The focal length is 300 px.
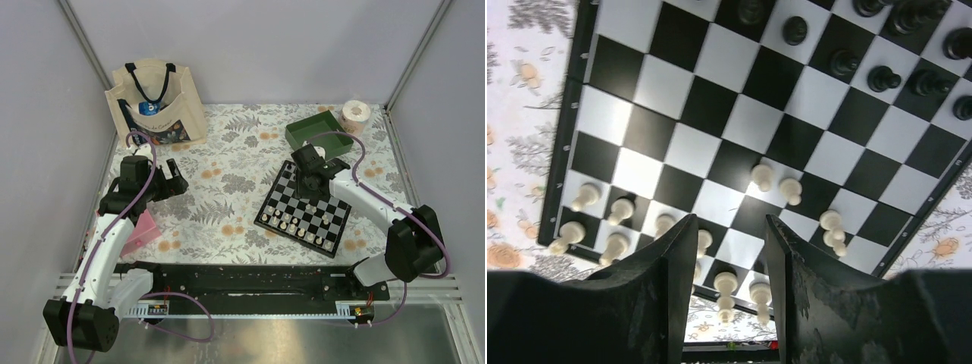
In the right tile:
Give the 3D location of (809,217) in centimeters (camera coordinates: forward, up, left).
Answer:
(22.8, -2.5, -5.9)

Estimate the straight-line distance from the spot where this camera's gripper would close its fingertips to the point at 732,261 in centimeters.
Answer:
10.5

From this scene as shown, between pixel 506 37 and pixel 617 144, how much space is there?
0.10 metres

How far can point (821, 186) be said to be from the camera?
21.7cm

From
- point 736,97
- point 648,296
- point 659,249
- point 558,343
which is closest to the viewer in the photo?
point 558,343

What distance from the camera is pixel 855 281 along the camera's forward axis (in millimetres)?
67

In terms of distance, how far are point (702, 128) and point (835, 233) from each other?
118 mm

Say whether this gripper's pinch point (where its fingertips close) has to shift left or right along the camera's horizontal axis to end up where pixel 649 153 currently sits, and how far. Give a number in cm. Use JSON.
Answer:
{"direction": "left", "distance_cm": 5.6}

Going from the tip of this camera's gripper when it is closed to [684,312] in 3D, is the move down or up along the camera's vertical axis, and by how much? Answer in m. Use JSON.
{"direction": "down", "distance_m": 0.031}

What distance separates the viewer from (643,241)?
23.8 cm

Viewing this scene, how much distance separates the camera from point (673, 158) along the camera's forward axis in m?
0.21

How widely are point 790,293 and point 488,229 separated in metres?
0.28

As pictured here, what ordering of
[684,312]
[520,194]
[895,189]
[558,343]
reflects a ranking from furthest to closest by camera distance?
[520,194], [895,189], [684,312], [558,343]

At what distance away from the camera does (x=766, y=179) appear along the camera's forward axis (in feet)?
0.65

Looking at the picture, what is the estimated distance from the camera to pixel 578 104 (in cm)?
19.7

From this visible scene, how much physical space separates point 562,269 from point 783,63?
0.26 m

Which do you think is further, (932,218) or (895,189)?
(932,218)

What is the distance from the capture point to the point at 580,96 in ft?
0.64

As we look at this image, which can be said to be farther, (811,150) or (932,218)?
(932,218)

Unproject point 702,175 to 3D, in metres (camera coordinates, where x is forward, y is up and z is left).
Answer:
(0.215, 0.007, 0.021)

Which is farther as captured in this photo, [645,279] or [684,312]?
[684,312]

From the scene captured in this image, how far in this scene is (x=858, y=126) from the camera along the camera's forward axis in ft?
0.65

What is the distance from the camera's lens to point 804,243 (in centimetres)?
10.5

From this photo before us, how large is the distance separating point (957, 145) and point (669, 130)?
0.20 m

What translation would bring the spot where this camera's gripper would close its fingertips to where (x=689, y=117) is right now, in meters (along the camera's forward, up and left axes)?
(0.049, 0.065, 0.027)

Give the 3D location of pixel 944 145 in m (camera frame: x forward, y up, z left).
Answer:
(0.204, 0.027, -0.148)

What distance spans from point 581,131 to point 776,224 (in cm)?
15.4
